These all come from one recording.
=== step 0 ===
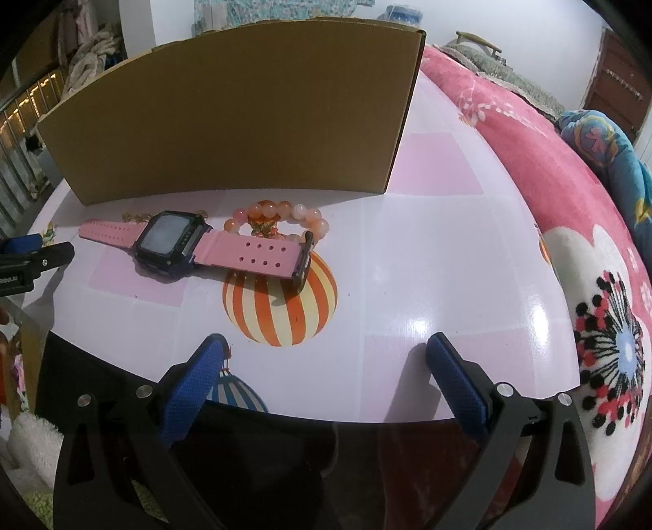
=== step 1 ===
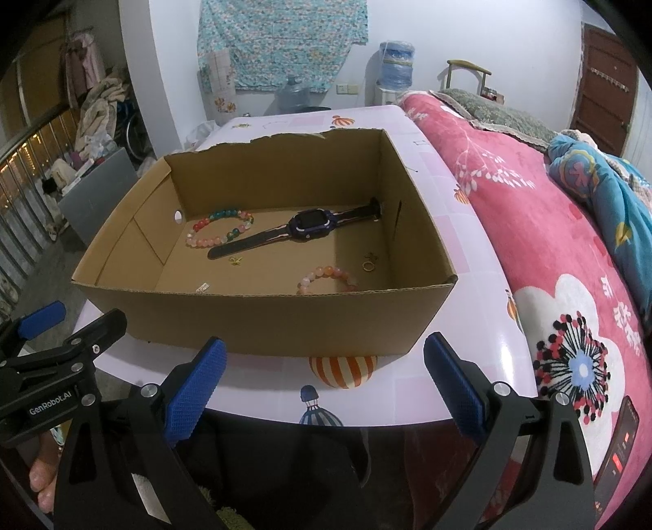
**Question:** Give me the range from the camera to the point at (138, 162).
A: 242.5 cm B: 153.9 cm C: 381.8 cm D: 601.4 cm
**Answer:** B

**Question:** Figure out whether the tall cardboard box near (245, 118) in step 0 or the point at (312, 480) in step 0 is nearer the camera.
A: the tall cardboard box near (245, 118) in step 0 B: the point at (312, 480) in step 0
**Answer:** B

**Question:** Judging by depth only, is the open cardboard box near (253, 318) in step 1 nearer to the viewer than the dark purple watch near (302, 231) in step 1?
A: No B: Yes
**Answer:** B

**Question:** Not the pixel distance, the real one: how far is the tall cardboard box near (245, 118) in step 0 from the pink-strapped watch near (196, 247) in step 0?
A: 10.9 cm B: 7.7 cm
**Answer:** B

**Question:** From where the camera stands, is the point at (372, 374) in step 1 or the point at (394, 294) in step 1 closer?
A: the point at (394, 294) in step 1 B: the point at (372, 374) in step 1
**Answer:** A

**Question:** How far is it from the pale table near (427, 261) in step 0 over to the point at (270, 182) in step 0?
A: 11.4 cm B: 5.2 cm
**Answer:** A

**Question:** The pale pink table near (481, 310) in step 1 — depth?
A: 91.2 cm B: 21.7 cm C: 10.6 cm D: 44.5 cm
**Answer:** B

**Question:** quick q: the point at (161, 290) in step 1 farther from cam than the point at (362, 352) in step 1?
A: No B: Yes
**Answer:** B

